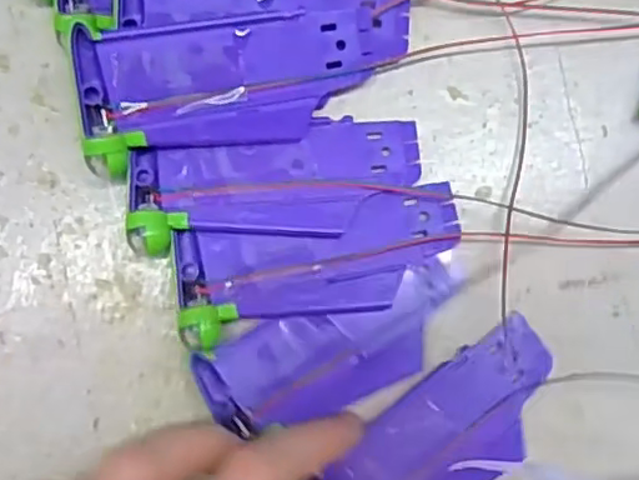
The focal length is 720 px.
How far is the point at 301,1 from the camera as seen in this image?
8.74 inches

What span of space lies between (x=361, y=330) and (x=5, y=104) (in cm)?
13.0

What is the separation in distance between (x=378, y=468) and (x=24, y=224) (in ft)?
0.434

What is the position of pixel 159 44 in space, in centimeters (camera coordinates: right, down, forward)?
(-4.7, -5.8, 21.5)

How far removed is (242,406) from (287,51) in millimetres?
110

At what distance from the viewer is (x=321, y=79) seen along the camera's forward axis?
22.7 centimetres

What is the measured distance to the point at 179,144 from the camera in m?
0.221

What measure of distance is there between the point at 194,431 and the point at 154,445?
0.47 inches

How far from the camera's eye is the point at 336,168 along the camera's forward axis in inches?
9.03

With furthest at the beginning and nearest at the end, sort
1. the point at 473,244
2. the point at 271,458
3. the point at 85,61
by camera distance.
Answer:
the point at 473,244 > the point at 85,61 > the point at 271,458

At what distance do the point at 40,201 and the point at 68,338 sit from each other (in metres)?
0.042

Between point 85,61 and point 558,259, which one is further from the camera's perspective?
point 558,259

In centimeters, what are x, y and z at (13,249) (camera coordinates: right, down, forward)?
(-9.3, 0.3, 22.5)

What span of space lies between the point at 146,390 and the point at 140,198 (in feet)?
0.193

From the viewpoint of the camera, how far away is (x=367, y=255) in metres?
0.227

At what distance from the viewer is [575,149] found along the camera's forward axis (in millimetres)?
241

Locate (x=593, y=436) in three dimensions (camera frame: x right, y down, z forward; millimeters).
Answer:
(91, 66, 236)

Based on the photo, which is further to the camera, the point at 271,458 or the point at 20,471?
the point at 20,471

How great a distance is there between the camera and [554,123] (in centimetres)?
24.2

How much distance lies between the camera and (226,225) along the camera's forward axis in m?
0.223

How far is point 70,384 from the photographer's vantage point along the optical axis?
0.729ft

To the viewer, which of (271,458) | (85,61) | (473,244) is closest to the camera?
(271,458)
